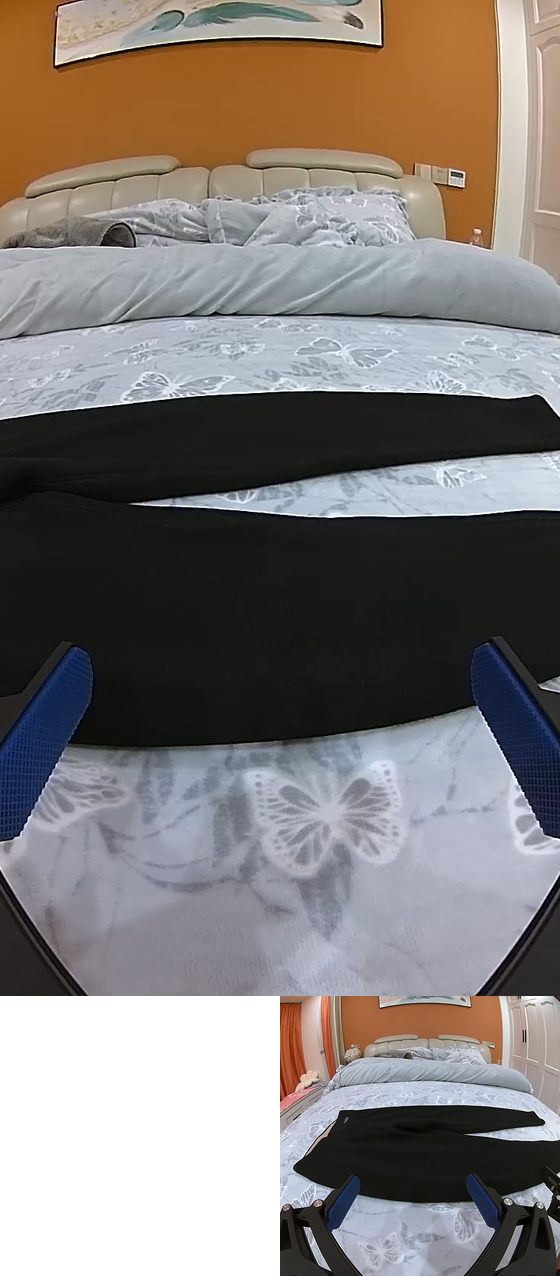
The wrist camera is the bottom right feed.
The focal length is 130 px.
Could you estimate how far pixel (488, 1136) is from the camera? Roughly is fine. Reply in plain English. The photo places pixel (488, 1136) at a depth of 0.36 m.
Distance of pixel (474, 1223) from the lens? Roughly is fine. Reply in plain English. As far as I can tell, pixel (474, 1223) is 0.17 m from the camera.
What depth does the camera see the rolled grey duvet seen at (430, 1071) at? Roughly is fine. Reply in plain English. The distance from the camera to the rolled grey duvet seen at (430, 1071) is 0.87 m.
Guess how far pixel (448, 1172) is from the lens. Roughly is fine. Reply in plain English. Pixel (448, 1172) sits 0.25 m from the camera.
What margin of depth does pixel (394, 1116) have over pixel (444, 1228)? Roughly is fine. Reply in plain English. The camera's distance to pixel (394, 1116) is greater than its distance to pixel (444, 1228) by 0.26 m.
What is the direct line distance between the rolled grey duvet seen at (430, 1071) and pixel (344, 1032)? Roughly is fine. Reply in plain English. From the rolled grey duvet seen at (430, 1071) to pixel (344, 1032) it is 2.01 m.
distance camera pixel (344, 1032)
Roughly is fine. Reply in plain English. As far as I can tell, pixel (344, 1032) is 1.49 m from the camera.
